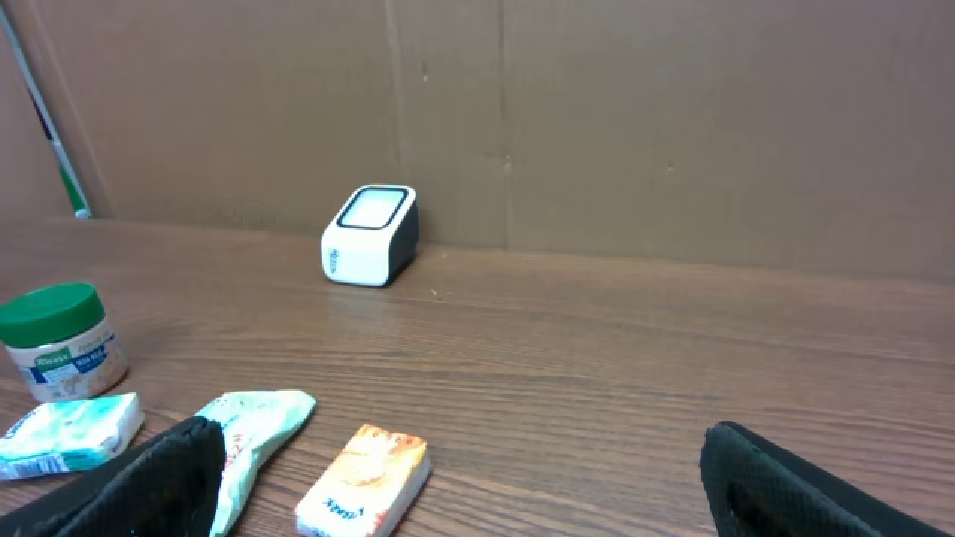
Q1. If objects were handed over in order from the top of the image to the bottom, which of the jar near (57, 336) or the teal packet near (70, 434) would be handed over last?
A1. the teal packet

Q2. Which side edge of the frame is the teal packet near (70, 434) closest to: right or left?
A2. left

